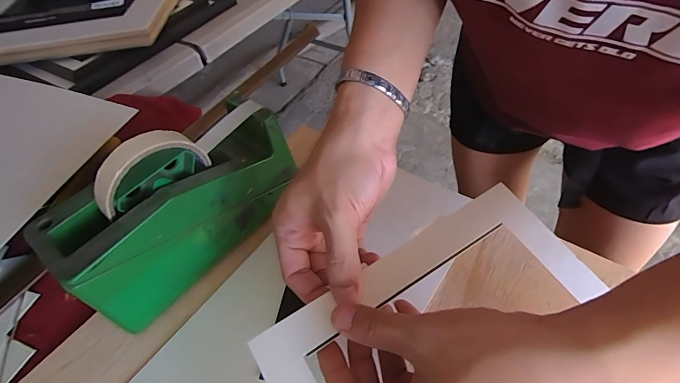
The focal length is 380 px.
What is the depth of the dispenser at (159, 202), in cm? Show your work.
Endpoints: (66, 291), (272, 113)
True size ≈ 23.0 cm
Size in pixels = sqrt((272 - 66)^2 + (291 - 113)^2) = 272 px
Distance from the camera = focal length * true size / size in pixels = 380 * 23.0 / 272 = 32.1 cm
